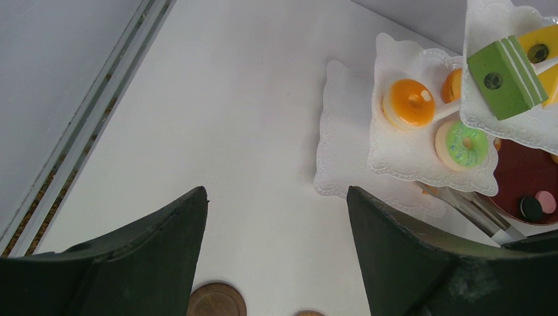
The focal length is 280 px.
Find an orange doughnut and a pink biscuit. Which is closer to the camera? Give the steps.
Orange doughnut: at (407, 103), depth ≈ 35.0 cm
Pink biscuit: at (543, 195), depth ≈ 56.3 cm
Compare the depths: 35.0 < 56.3
Closer: orange doughnut
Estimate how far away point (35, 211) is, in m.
0.392
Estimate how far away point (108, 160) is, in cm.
40.7
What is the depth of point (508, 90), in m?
0.240
